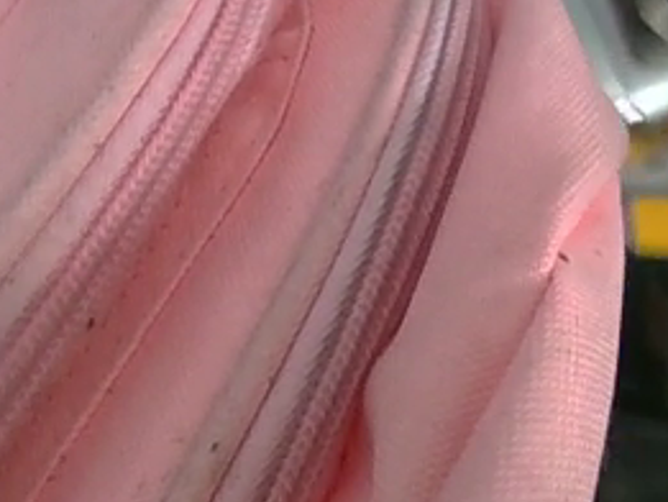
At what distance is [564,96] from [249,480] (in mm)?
55

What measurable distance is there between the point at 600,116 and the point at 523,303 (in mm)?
25

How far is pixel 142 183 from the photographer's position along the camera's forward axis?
0.422ft

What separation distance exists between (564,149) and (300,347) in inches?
1.56

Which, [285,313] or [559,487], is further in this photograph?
[285,313]

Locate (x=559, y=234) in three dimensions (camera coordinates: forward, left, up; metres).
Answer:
(0.091, -0.021, 0.001)

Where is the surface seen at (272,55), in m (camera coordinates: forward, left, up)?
(0.140, 0.008, 0.026)

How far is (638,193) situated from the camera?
16.54 inches

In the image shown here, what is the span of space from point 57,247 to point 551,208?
6.2 centimetres

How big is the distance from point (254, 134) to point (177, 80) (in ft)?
0.040

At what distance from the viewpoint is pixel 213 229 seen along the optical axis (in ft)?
0.433

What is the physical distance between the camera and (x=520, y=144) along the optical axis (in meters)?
0.102

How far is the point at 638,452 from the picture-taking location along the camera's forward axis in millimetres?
132

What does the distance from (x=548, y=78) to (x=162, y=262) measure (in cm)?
5.4

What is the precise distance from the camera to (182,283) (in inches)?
5.10

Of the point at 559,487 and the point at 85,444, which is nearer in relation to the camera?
the point at 559,487

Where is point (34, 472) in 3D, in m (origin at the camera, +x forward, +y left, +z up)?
(0.124, 0.037, -0.027)

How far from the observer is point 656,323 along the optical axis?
139 mm

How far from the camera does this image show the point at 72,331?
125mm

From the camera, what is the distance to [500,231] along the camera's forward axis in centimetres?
9.6
